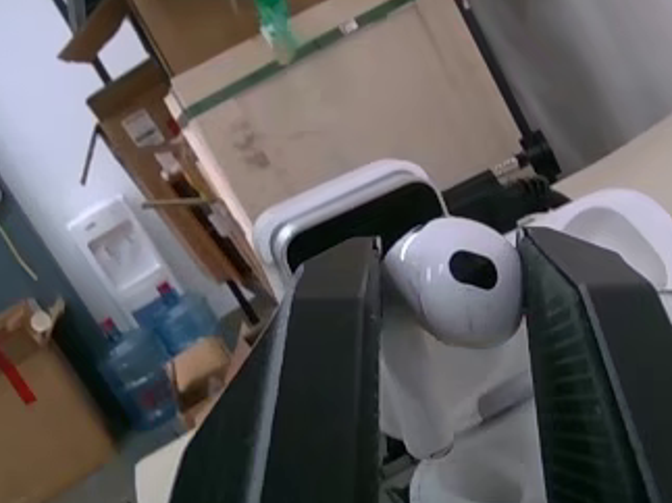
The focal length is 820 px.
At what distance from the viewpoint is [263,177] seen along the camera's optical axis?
1.072 meters

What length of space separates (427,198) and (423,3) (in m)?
0.921

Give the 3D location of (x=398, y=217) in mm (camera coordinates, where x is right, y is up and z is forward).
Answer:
(16, 9, 212)

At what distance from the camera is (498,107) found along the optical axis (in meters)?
1.115

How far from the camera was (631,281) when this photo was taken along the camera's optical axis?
76 millimetres

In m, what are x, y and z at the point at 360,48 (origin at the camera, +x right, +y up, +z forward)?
(0.033, 0.267, 1.065)

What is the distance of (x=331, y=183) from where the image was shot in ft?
0.735

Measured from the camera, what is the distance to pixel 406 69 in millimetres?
1079

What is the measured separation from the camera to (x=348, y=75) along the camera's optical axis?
1065 millimetres

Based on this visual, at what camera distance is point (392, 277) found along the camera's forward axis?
102mm

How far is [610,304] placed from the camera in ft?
0.241

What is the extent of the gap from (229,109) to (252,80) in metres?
0.047

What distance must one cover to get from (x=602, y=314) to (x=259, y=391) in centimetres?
3.1

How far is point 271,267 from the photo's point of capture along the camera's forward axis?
0.209 metres

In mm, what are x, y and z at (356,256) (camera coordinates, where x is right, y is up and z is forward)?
(2, 0, 86)
